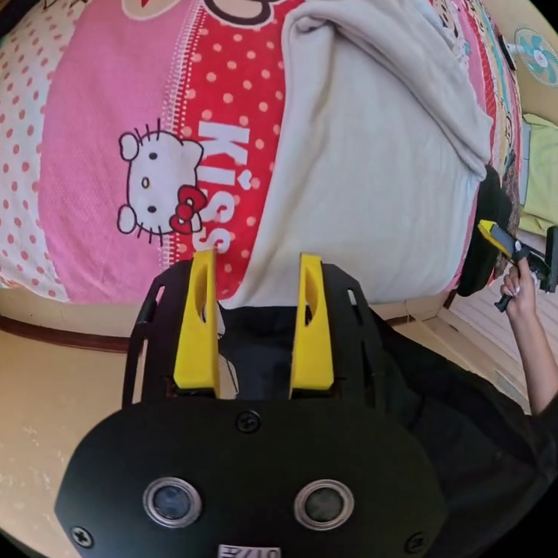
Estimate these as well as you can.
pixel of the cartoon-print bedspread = (120, 116)
